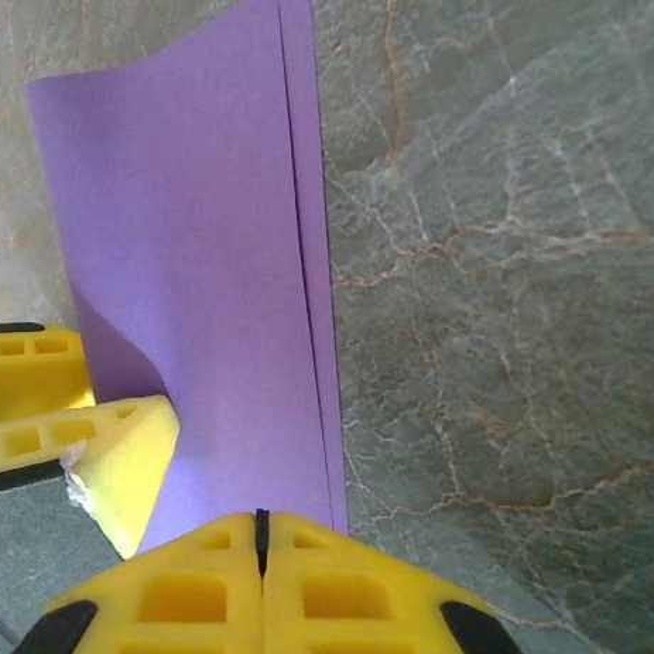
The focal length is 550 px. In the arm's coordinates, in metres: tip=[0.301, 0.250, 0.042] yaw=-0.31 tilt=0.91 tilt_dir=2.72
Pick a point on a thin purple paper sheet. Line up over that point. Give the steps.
Thin purple paper sheet: pixel (187, 184)
Spot straight below the gripper: (368, 487)
Offset right in the image ≈ -0.057 m
Offset up in the image ≈ 0.052 m
Image right, in the arm's axes = (cos(yaw), sin(yaw)) = (cos(-0.31), sin(-0.31)) = (0.952, -0.305)
Image up, in the arm's axes = (-sin(yaw), cos(yaw)) = (0.305, 0.952)
Move = offset right × image right + offset up × image up = -0.057 × (0.952, -0.305) + 0.052 × (0.305, 0.952) = (-0.038, 0.067) m
New position = tip + move = (0.301, 0.250) + (-0.038, 0.067) = (0.263, 0.317) m
Distance to move = √((-0.038)² + 0.067²) = 0.077 m
Lined up before the move (within 0.02 m)? 0.077 ≥ 0.02, so no
